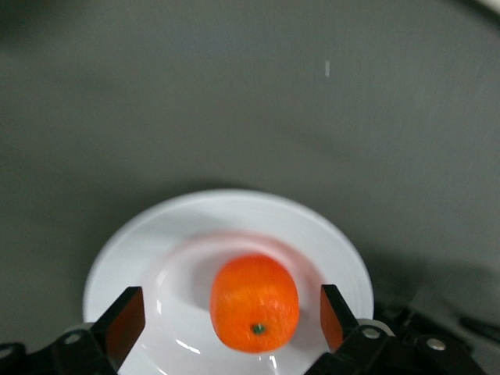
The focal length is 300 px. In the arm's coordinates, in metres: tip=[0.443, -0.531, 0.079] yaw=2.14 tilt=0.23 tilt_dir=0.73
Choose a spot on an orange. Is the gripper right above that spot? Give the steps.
Orange: pixel (255, 303)
Spot straight below the gripper: (235, 244)
Offset right in the picture ≈ 0.012 m
Offset up in the picture ≈ -0.023 m
Picture right, in the arm's axes = (cos(yaw), sin(yaw)) = (cos(2.14), sin(2.14)) = (-0.539, 0.842)
Picture up, in the arm's axes = (-sin(yaw), cos(yaw)) = (-0.842, -0.539)
Move = offset right × picture right + offset up × picture up = 0.012 × (-0.539, 0.842) + (-0.023) × (-0.842, -0.539) = (0.013, 0.023) m
New position = tip + move = (0.443, -0.531) + (0.013, 0.023) = (0.456, -0.508) m
Distance to move = √(0.013² + 0.023²) = 0.026 m
Lined up (within 0.02 m)? 0.026 ≥ 0.02, so no
